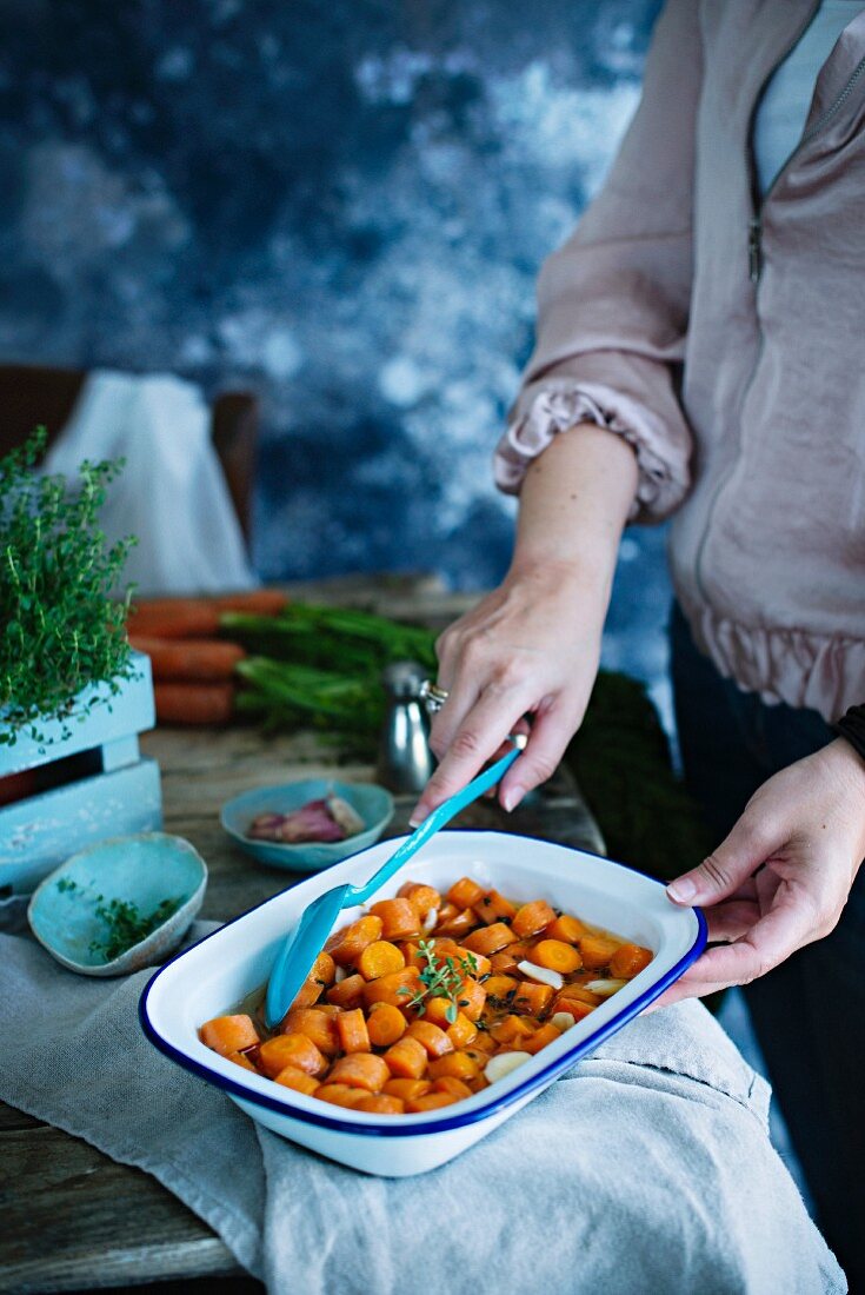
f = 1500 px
Q1. What gripper opening do I need for the teal ceramic bowl located at 124,884?
A1. about 4 inches

Q2. In the real world, how long is the metal salt shaker?
A2. about 4 inches

Q3. Order the metal salt shaker and the teal ceramic bowl located at 124,884 by distance to the camera: which is closest?
A3. the teal ceramic bowl

Q4. Can you measure the metal salt shaker located at 404,730 to the teal ceramic bowl located at 124,884?
A4. about 10 inches

Q5. Camera distance of the blue silicone spatula?
A5. about 30 inches

